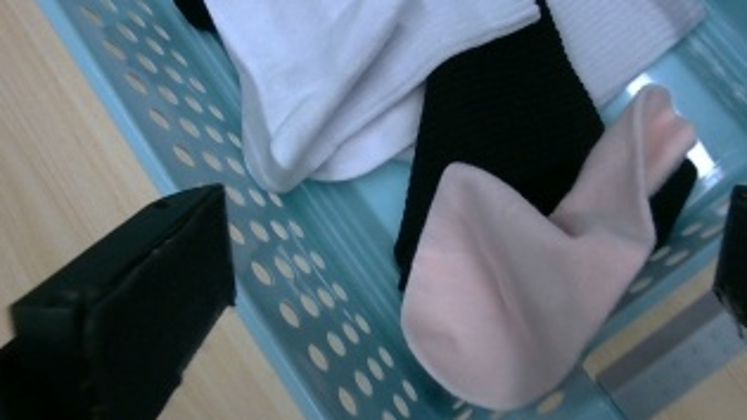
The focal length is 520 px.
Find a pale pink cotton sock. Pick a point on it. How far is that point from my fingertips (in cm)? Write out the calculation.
Where the fingertips would meet: pixel (469, 200), depth ≈ 11.2 cm
Pale pink cotton sock: pixel (522, 271), depth ≈ 15.6 cm
Ahead = object depth - fingertip depth = 15.6 - 11.2 = 4.4 cm
Right of the fingertips ≈ 2.0 cm
Down from the fingertips ≈ 2.4 cm
Straight-line distance = √(ahead² + right² + down²) = √(4.4² + 2.0² + 2.4²) = 5.4 cm
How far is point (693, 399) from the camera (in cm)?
20.1
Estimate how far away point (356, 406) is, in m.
0.150
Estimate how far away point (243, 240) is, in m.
0.158
